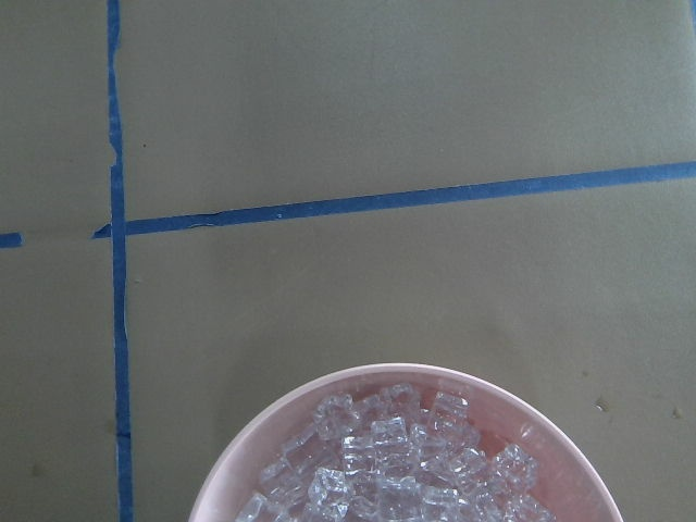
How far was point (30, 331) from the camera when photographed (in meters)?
0.351

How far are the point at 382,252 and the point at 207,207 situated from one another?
125 millimetres

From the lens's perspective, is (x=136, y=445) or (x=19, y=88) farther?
(x=19, y=88)

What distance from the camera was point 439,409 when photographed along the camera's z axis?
0.273 m

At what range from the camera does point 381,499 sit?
10.81 inches

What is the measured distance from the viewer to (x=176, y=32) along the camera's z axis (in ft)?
1.193

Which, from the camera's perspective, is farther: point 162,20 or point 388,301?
point 162,20

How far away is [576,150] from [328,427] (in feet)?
0.776

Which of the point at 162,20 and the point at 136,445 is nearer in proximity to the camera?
the point at 136,445

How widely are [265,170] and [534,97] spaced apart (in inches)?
7.40

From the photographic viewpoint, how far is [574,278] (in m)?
0.323

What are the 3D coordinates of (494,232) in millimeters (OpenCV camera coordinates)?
(95, -18, 330)

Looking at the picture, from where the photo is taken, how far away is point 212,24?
1.187ft

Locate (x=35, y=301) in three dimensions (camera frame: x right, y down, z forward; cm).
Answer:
(-22.0, 3.0, 35.2)

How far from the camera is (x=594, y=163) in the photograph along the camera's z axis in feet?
1.079

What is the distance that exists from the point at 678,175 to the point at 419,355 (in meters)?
0.203

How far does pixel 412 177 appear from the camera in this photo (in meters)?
0.338

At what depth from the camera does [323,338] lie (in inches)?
13.10

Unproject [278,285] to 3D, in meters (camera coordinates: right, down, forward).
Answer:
(-0.047, 0.018, 0.339)

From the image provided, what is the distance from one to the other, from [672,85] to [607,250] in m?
0.119

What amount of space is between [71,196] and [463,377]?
29.8 centimetres
